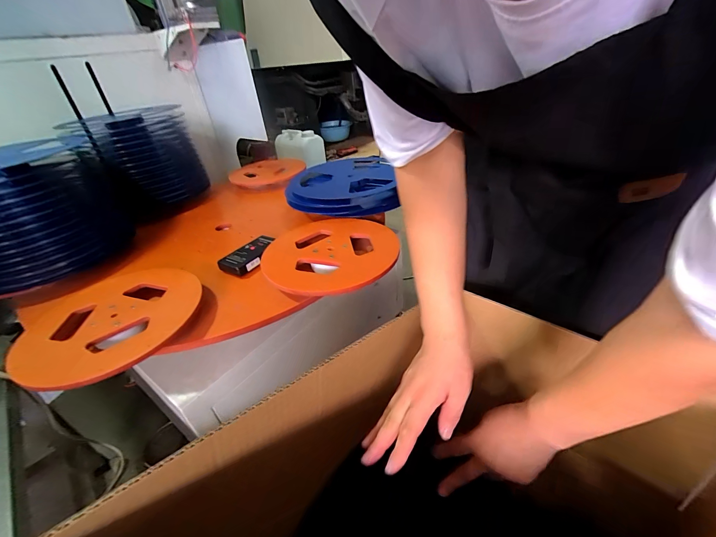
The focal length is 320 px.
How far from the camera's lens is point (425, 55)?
0.25m

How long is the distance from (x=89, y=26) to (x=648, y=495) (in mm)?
1447

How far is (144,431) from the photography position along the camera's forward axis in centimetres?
91.5

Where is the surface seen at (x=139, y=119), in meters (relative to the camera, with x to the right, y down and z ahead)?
(-0.583, -0.397, 0.862)

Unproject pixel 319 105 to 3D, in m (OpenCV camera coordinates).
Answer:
(-0.277, -1.163, 2.301)

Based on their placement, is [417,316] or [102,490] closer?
[417,316]

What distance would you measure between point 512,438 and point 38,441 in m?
0.97

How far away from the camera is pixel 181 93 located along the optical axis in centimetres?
109.9

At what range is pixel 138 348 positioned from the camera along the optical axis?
465 millimetres

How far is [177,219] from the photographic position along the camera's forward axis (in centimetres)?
92.2

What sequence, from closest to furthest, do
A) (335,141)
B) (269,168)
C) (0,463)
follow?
(0,463), (269,168), (335,141)

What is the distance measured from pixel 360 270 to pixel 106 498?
0.43 m

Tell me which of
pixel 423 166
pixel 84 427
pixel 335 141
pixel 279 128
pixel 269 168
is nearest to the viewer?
pixel 423 166

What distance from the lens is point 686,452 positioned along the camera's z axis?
0.41 metres

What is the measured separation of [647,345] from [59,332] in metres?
0.75

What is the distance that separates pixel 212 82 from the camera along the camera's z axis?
107.5 centimetres

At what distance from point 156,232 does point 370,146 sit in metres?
1.62

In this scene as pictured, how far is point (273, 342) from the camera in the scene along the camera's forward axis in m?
0.65

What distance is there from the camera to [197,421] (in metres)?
0.54

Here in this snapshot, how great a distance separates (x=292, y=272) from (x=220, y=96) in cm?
85.1

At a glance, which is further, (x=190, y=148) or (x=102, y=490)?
(x=190, y=148)

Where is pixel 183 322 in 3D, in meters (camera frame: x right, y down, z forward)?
(-0.278, 0.087, 0.514)

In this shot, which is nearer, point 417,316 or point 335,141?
point 417,316
